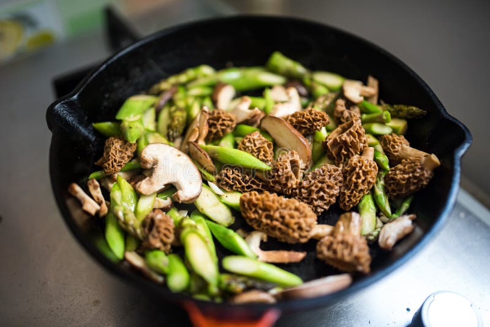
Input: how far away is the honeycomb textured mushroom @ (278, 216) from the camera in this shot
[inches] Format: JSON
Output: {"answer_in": 15.3}
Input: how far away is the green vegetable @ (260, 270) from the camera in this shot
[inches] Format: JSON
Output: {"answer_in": 14.4}
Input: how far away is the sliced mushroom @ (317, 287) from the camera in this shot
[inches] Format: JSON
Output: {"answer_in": 14.0}
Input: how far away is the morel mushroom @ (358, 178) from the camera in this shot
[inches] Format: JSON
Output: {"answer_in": 16.1}
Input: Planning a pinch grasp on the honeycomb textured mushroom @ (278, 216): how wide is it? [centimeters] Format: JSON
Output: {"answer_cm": 2.7}
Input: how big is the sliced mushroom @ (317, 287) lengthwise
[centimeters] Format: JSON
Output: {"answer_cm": 4.6}
